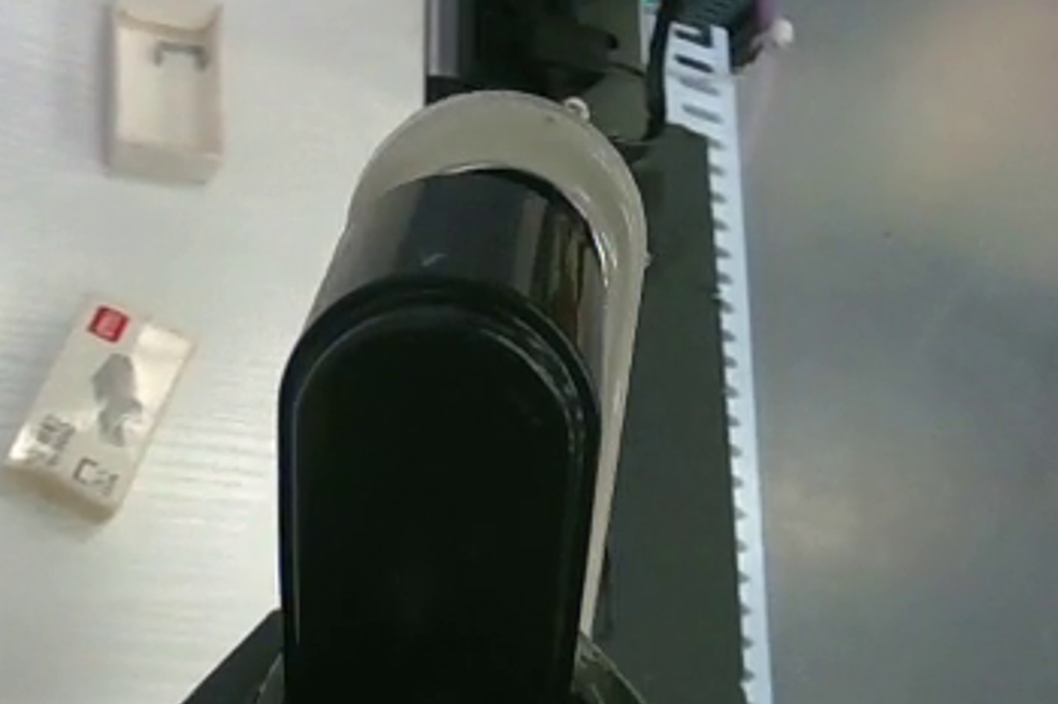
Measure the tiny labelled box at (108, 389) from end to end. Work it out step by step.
Real size ≈ 5.1 cm
Opposite edges: (57, 494), (143, 321)
Size in the image = √((143 − 57)² + (494 − 321)²) = 193 px
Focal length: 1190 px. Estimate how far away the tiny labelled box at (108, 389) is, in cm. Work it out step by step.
Depth = focal length × real size ÷ size in the image = 1190 × 5.1 ÷ 193 = 31.4 cm
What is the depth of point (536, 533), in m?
0.100
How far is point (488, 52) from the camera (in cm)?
38.7
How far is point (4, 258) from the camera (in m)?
0.312
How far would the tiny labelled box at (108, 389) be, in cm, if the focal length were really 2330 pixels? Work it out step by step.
Depth = focal length × real size ÷ size in the image = 2330 × 5.1 ÷ 193 = 61.6 cm
